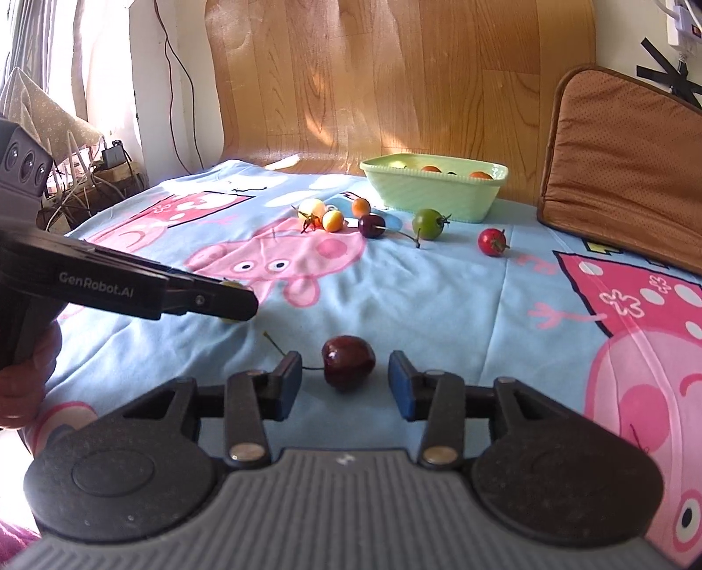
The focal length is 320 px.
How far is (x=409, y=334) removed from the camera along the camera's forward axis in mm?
189

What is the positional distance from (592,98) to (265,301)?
49.5 cm

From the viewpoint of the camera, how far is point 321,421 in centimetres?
14.2

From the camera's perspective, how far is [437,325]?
19.4 cm

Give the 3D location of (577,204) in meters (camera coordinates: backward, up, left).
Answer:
(-0.388, 0.115, -0.352)

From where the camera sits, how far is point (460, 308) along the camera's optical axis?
0.676 feet

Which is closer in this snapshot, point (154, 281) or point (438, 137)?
point (154, 281)

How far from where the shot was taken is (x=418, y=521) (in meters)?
0.04

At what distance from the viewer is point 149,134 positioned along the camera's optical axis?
2.195 feet

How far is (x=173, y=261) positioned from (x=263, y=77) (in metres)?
0.50

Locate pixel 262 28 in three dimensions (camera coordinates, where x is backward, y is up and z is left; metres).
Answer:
(-0.505, 0.515, 0.163)

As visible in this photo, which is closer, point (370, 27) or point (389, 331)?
point (389, 331)

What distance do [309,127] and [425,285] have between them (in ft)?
1.61

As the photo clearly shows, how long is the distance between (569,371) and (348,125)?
54.0cm

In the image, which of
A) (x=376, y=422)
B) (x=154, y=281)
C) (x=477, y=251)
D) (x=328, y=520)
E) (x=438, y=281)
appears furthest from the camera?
(x=477, y=251)

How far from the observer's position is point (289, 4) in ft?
1.49

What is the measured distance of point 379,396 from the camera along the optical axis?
0.15 metres

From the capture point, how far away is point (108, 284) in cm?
10.5

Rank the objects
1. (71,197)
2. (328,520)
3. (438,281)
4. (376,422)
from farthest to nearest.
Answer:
(71,197) > (438,281) > (376,422) > (328,520)

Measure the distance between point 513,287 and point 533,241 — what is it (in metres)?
0.11

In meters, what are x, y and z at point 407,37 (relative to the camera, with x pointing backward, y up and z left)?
(-0.401, 0.381, -0.102)

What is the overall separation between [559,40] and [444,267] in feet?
1.29

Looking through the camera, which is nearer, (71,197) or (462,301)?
(462,301)
